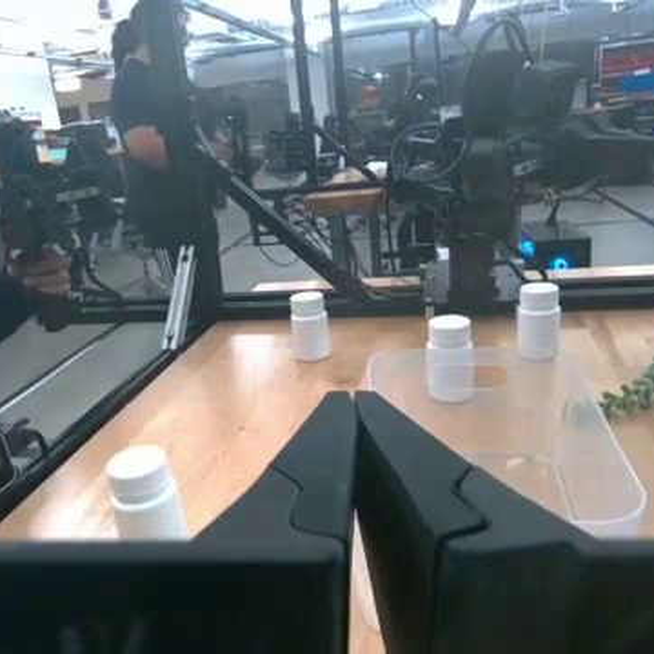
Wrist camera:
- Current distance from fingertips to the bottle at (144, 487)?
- 25.8 cm
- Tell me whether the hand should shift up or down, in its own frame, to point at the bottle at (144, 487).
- down
